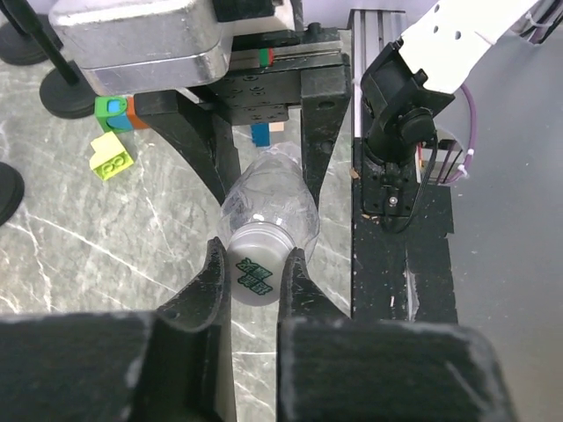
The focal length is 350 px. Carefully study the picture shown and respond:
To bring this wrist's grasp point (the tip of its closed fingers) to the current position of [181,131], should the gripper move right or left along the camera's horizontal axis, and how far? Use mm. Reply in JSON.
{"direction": "left", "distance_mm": 40}

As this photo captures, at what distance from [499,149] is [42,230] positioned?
24.12 inches

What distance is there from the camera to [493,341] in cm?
36.8

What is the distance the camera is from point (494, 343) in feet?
1.21

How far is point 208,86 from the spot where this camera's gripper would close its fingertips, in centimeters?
7.9

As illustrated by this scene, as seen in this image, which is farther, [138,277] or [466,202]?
[466,202]

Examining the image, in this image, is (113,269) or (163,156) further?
(163,156)

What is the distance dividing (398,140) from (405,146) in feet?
0.05

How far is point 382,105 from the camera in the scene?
35.5 centimetres

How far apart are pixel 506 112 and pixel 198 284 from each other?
0.56 m

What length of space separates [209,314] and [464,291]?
0.39m

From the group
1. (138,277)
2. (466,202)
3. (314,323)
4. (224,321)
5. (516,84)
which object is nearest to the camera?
(314,323)

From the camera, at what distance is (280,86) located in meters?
0.16

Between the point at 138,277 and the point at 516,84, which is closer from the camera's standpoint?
the point at 138,277

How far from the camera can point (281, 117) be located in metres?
0.22

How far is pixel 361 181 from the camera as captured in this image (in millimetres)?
446

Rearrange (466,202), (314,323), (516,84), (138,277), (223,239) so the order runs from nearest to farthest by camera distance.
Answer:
(314,323) < (223,239) < (138,277) < (466,202) < (516,84)

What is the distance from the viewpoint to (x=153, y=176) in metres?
0.46

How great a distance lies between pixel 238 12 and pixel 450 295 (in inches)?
15.42

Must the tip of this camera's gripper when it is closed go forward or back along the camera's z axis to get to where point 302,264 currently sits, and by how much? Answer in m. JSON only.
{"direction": "back", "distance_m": 0.018}

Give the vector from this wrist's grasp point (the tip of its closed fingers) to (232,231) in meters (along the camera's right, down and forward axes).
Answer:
(-0.018, -0.009, 0.021)

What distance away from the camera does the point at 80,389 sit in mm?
29

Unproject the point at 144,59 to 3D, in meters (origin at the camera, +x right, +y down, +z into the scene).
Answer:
(-0.037, -0.042, 0.092)

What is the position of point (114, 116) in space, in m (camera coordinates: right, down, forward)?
(-0.223, -0.130, 0.460)

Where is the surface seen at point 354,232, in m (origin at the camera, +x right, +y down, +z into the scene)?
(0.092, 0.024, 0.425)

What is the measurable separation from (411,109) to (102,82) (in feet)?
1.02

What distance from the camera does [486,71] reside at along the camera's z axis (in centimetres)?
53.3
